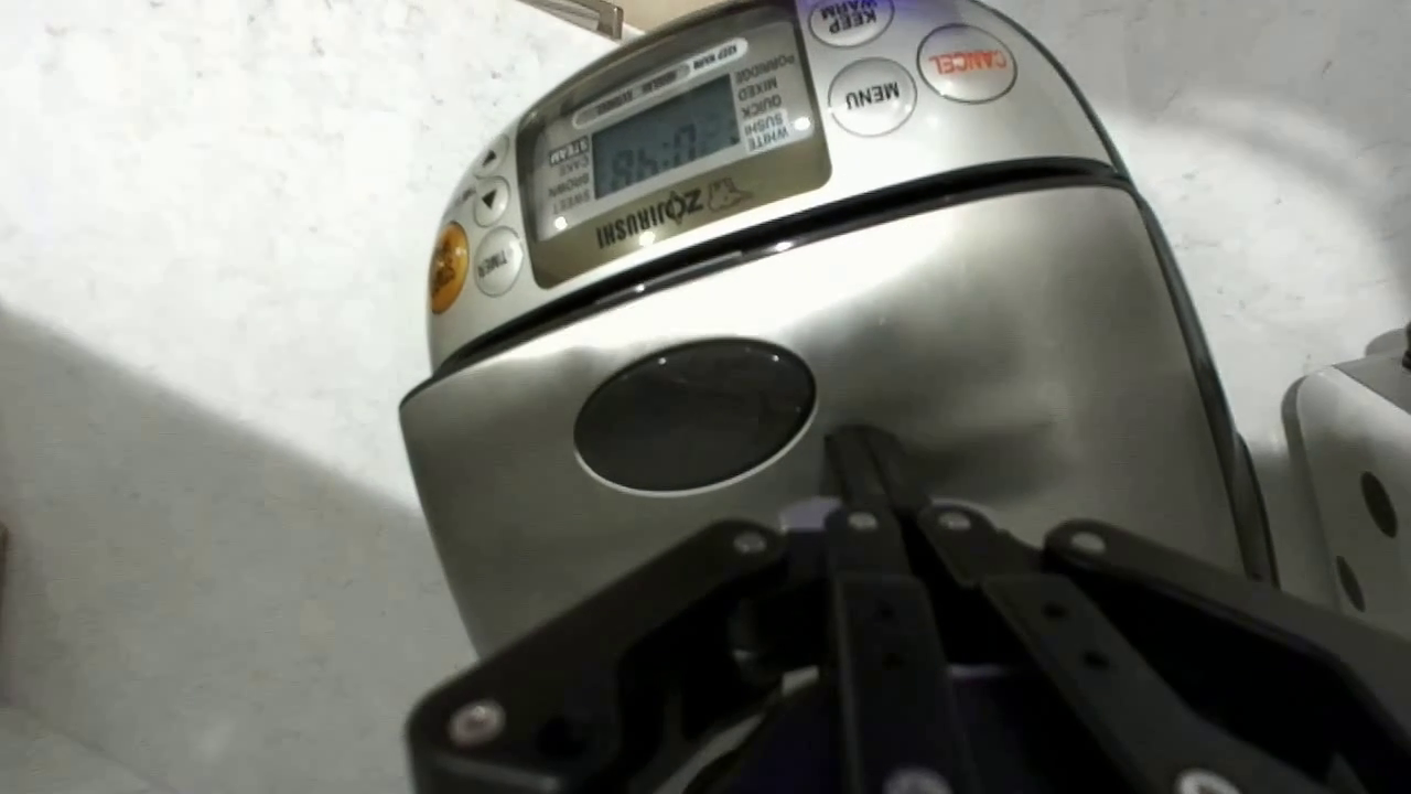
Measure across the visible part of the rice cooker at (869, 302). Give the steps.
True span ≈ 20.3 cm
Endpoints: (430, 344), (1179, 273)
Apparent span = √((1179 − 430)² + (344 − 273)²) = 752 px
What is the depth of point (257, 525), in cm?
52.0
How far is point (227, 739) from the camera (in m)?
0.595
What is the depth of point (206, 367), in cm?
48.8
